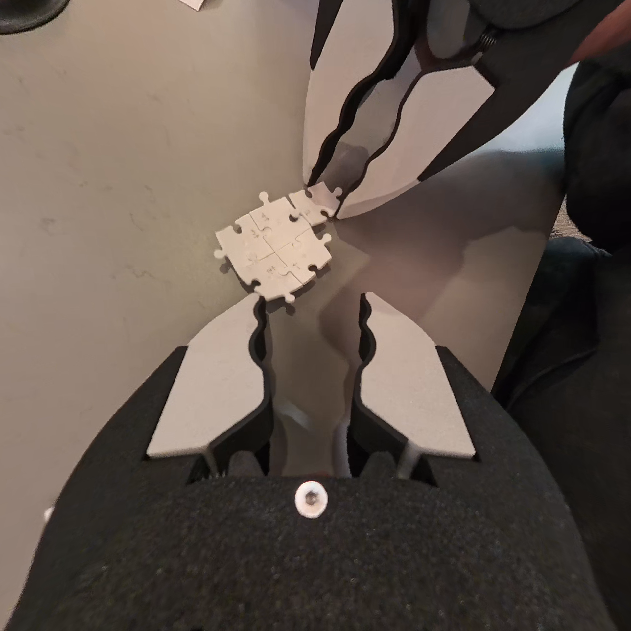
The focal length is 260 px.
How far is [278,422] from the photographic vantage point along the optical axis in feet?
0.482

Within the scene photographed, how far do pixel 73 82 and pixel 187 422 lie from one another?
221mm

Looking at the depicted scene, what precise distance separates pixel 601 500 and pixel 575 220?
225mm

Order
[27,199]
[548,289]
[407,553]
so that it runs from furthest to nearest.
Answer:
1. [548,289]
2. [27,199]
3. [407,553]

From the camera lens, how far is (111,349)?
13.7 centimetres

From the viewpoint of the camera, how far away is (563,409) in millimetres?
150

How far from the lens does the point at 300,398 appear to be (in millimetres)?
152

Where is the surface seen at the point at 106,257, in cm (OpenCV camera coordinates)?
(-11.4, -3.2, 14.5)

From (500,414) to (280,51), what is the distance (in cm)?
26.5

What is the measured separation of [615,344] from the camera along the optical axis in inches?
5.77

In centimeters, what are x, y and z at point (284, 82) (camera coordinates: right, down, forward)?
(-2.2, -16.8, 19.1)

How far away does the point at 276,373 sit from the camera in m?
0.152

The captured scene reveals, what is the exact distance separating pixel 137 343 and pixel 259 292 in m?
0.069

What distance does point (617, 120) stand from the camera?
0.173 meters

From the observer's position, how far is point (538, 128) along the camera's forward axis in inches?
9.43

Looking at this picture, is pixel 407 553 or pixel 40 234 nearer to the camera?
pixel 407 553

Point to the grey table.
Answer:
(119, 153)

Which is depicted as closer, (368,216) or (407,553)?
(407,553)
